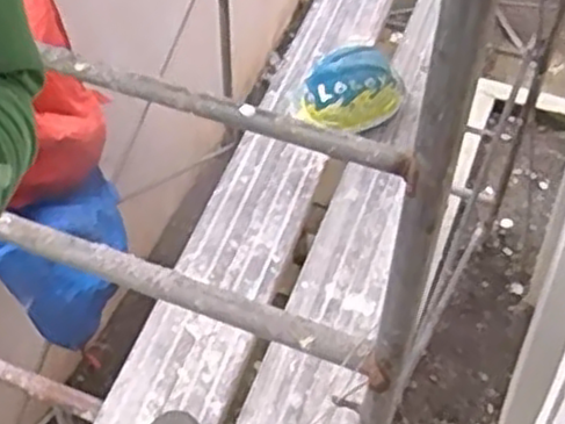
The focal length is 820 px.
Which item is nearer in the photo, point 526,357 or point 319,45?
point 319,45

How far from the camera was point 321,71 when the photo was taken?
1.930 metres

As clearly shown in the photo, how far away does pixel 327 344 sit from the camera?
3.508 ft

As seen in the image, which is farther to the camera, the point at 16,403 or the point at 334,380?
the point at 16,403

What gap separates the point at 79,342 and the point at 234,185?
3.577 feet

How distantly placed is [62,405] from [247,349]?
381 mm

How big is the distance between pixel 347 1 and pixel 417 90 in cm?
48.5

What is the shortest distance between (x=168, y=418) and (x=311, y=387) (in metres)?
0.265

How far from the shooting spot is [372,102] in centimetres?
189.4

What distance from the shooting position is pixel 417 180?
29.95 inches

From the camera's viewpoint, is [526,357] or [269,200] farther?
[526,357]

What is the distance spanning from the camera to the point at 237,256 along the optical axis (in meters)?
1.753

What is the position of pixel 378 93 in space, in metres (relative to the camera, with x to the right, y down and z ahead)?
(0.225, -0.278, 1.898)

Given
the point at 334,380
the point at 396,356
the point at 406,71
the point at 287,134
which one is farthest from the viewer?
the point at 406,71

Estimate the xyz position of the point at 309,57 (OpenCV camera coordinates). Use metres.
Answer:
(0.071, -0.412, 2.146)

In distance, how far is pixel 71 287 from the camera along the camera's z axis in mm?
2626

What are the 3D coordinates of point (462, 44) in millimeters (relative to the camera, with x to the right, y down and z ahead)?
(140, -130, 628)

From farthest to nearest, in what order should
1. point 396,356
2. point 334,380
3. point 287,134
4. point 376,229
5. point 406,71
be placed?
point 406,71, point 376,229, point 334,380, point 396,356, point 287,134

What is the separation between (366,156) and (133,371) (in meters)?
0.939

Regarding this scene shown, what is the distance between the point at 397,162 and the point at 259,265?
3.254 ft

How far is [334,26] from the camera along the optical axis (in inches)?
90.72

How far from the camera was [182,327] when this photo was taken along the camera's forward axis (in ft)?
5.313

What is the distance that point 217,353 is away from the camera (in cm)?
158.2
